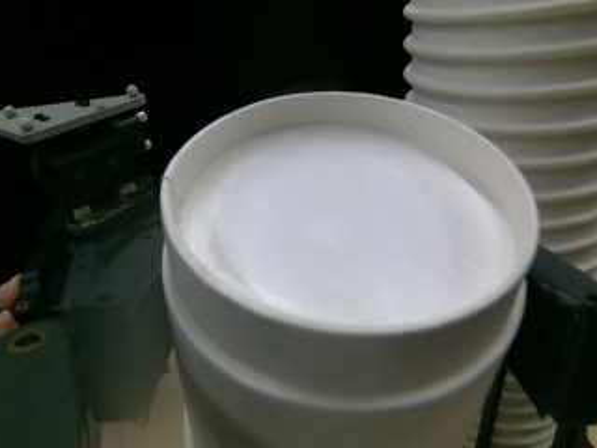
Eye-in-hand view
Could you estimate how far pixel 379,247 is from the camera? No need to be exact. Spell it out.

seven centimetres

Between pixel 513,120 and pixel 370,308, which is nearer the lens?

pixel 370,308

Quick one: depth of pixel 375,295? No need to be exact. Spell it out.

six centimetres

